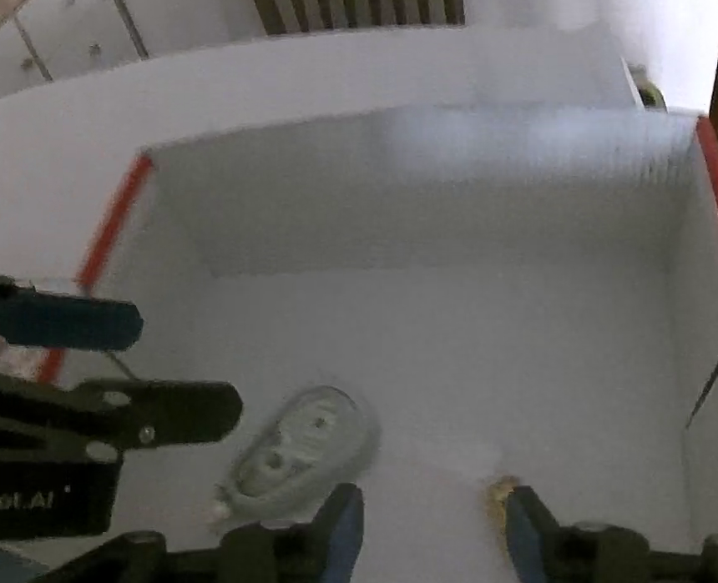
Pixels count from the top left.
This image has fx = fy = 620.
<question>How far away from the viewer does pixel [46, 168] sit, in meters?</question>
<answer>0.566 meters from the camera.</answer>
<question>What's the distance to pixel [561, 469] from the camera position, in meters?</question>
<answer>About 0.220 meters.</answer>
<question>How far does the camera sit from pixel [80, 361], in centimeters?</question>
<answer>Around 24.4 centimeters.</answer>
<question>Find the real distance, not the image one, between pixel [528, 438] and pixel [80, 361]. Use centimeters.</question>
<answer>They're about 19.0 centimeters apart.</answer>
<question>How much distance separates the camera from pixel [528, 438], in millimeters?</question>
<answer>232 millimeters, roughly.</answer>
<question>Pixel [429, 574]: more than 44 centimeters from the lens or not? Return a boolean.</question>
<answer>False</answer>
